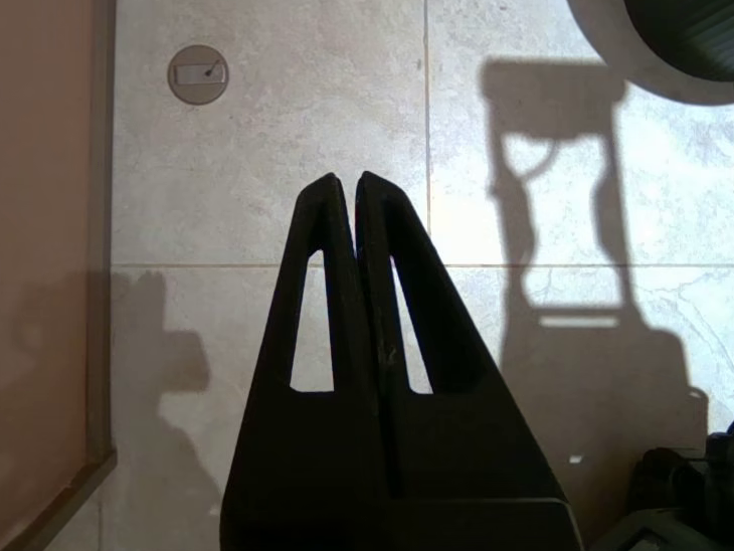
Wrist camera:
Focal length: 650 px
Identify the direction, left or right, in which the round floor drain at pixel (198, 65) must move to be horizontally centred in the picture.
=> right
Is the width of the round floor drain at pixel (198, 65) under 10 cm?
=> yes
